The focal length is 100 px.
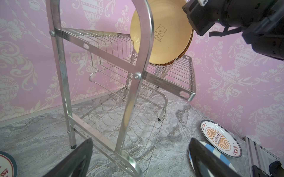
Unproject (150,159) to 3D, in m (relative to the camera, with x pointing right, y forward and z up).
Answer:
(0.036, 0.364, -0.249)

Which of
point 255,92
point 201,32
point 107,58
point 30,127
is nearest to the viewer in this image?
point 107,58

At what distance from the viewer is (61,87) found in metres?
0.211

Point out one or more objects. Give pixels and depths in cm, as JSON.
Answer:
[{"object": "chrome dish rack", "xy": [137, 75], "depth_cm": 12.5}]

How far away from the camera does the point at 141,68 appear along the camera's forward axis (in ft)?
0.396

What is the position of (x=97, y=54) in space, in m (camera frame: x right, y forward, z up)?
(-0.069, 0.157, 0.049)

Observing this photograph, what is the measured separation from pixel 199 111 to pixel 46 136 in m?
0.828

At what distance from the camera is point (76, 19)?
355 millimetres

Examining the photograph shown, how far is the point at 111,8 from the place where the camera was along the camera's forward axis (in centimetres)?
41.4

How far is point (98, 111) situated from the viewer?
477 millimetres

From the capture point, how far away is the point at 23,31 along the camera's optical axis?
28.6 cm

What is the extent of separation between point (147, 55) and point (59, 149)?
400 mm

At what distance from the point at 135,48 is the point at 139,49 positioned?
26.5 centimetres

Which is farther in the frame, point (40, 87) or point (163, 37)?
point (40, 87)

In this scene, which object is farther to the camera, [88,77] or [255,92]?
[255,92]

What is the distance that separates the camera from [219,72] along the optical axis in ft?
2.151

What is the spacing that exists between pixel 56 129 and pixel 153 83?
42.5cm

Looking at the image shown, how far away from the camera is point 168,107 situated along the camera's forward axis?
25.78 inches
